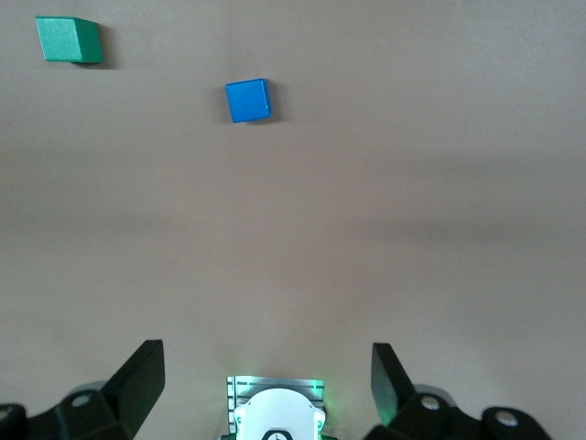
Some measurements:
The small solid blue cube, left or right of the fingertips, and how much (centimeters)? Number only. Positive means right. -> -4.6
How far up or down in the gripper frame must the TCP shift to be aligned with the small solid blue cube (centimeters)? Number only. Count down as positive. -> -18.1
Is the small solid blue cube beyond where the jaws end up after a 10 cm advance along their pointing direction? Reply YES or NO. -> YES
